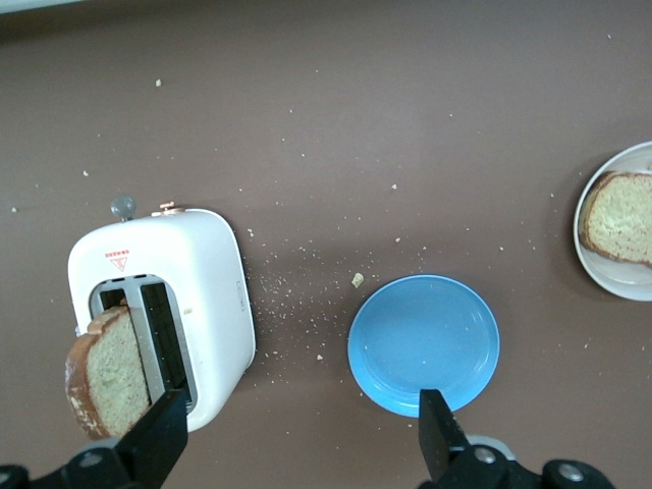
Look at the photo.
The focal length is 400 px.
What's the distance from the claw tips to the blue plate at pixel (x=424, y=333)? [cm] 39.9cm
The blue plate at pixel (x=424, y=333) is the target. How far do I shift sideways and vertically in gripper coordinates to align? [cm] right by 13.8cm / down by 8.5cm
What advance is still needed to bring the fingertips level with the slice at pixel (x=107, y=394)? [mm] 167mm
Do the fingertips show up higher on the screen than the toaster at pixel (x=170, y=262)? no
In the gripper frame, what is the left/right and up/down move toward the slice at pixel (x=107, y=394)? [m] left by 0.182m / down by 0.079m
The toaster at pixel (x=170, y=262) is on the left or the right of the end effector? left
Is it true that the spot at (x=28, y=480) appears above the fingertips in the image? no
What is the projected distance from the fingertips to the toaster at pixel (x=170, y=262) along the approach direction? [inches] 8.3in
